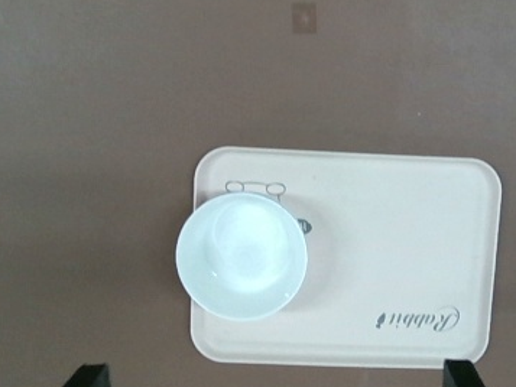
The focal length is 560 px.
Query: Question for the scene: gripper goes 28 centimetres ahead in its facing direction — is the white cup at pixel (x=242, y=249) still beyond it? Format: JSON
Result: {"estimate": true}
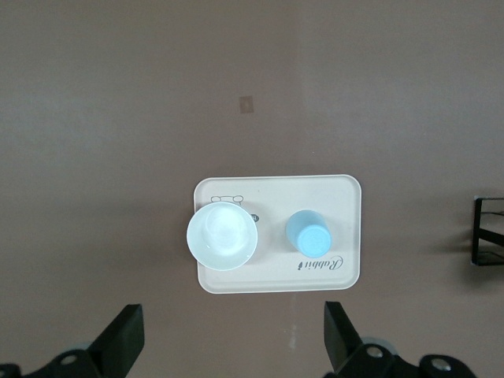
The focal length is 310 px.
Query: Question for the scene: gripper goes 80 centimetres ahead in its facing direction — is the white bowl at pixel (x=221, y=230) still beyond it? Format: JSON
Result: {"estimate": false}
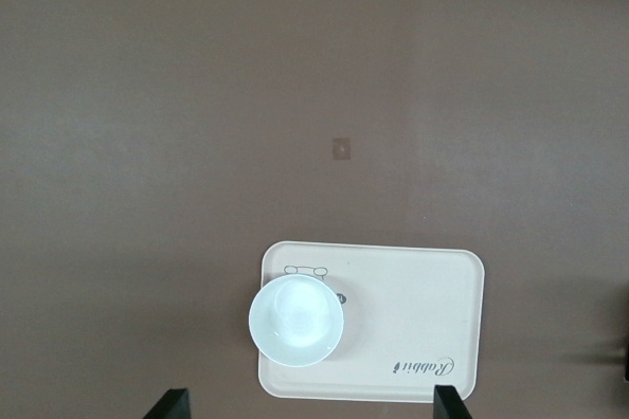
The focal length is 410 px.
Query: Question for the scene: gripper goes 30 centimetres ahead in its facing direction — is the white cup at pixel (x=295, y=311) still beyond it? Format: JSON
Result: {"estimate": true}
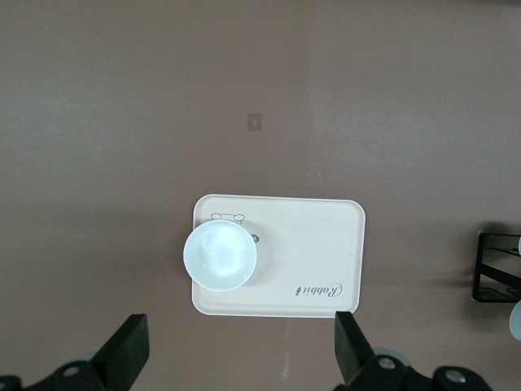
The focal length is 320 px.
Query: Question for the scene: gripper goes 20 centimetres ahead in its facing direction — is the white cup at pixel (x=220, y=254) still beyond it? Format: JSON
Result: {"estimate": true}
